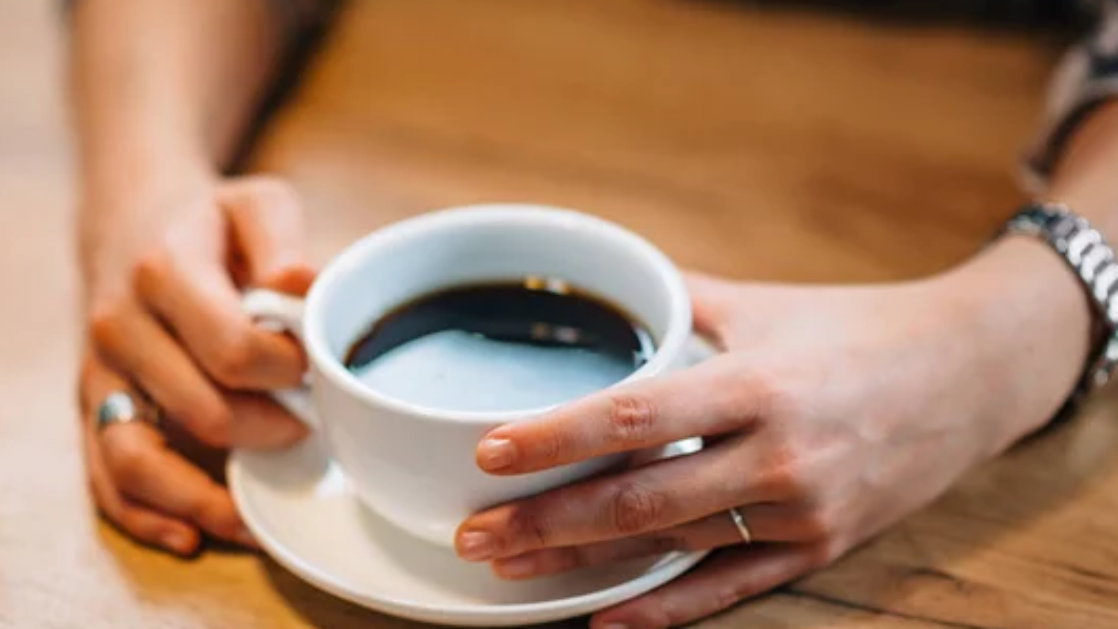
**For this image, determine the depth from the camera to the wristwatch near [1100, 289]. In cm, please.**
59.9 centimetres.

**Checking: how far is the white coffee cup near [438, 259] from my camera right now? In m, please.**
Roughly 0.571 metres.

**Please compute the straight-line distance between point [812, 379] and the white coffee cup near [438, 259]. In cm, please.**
roughly 10.9 centimetres

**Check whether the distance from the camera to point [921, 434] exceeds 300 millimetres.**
Yes

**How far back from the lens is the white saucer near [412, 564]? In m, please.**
The white saucer near [412, 564] sits about 0.545 metres away.

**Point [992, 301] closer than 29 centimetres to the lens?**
No

